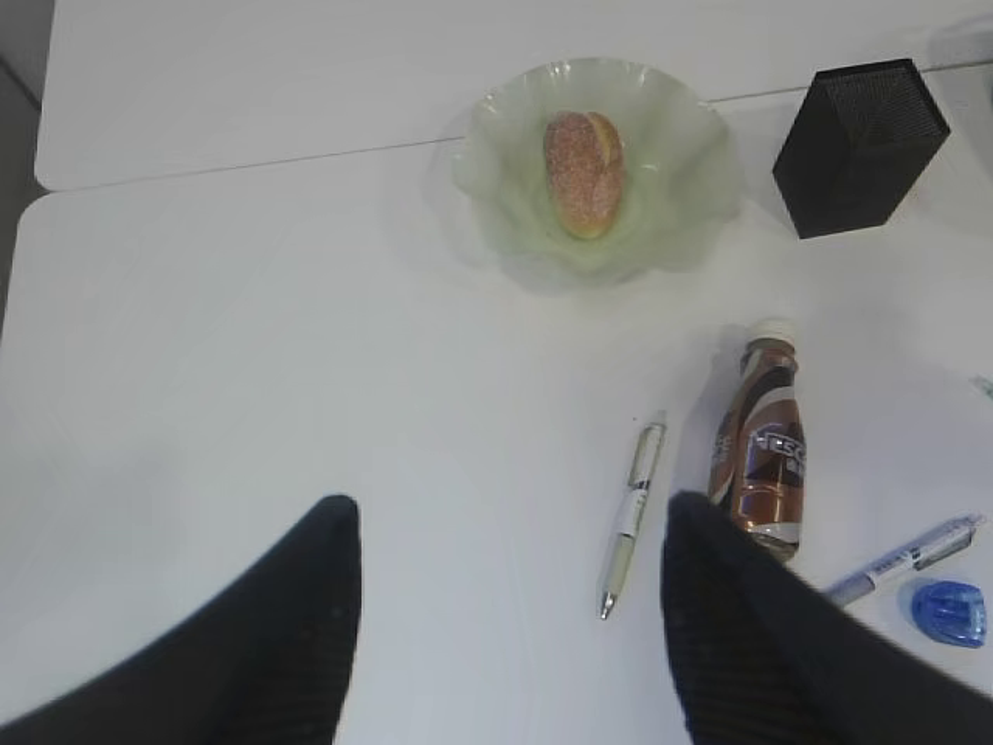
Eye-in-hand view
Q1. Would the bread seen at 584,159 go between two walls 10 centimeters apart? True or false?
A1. True

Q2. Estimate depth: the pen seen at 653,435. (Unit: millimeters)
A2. From the viewpoint of this photo, the pen seen at 653,435 is 537 millimeters away.

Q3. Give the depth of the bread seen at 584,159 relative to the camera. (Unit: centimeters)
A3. The distance between the lens and the bread seen at 584,159 is 57.7 centimeters.

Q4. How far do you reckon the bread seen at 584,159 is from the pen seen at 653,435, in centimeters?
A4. The vector from the bread seen at 584,159 to the pen seen at 653,435 has a length of 21.3 centimeters.

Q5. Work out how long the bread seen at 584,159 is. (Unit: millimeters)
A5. In real life, the bread seen at 584,159 is about 96 millimeters long.

